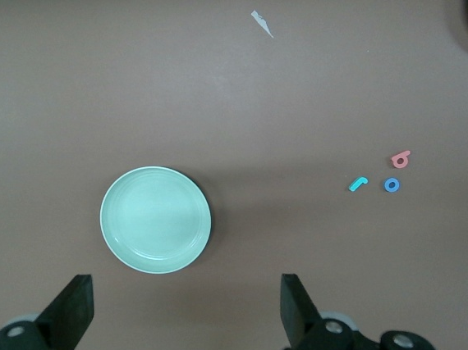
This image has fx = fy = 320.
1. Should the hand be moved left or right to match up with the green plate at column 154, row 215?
left
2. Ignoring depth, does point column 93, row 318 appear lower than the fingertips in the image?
yes
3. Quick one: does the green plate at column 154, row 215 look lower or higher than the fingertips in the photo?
higher
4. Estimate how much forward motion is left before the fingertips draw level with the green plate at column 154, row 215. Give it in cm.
41.2cm
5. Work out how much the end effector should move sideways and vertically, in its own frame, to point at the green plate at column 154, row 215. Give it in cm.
left by 8.7cm, down by 7.3cm
